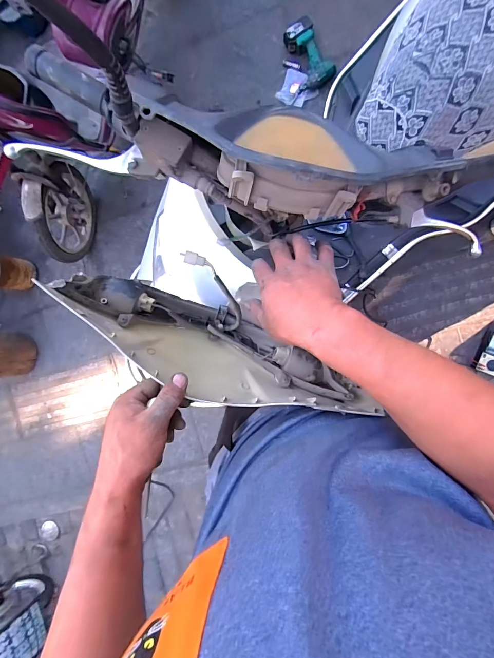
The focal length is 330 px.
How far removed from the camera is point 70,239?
1.457 metres

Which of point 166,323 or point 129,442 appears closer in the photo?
point 129,442

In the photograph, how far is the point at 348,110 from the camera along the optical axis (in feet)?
3.310

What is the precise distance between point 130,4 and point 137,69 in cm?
19.2

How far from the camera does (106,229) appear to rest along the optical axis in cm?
158.3

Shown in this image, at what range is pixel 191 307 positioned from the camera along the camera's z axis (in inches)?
21.35

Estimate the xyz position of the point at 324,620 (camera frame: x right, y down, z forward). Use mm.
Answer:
(42, 157, 176)

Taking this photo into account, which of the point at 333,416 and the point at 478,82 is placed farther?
the point at 478,82

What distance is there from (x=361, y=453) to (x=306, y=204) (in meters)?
0.276

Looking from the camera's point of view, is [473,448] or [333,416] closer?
[473,448]

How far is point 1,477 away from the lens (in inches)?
67.37

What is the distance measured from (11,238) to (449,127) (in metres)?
1.932

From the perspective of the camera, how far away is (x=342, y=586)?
0.192 m

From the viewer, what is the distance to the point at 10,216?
1.666 m

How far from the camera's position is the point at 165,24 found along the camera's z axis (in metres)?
1.516

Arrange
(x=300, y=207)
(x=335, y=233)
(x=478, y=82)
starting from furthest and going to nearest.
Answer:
(x=335, y=233), (x=478, y=82), (x=300, y=207)

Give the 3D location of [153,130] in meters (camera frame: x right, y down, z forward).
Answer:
(-0.102, -0.217, 0.358)

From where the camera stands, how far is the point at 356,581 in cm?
18.9

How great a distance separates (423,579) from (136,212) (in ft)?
5.587

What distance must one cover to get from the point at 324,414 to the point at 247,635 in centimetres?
25.5

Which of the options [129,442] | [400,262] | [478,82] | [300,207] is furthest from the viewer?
[400,262]

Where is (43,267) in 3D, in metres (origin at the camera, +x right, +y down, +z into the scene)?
(-1.029, -0.310, 1.656)

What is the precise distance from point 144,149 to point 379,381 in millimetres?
360
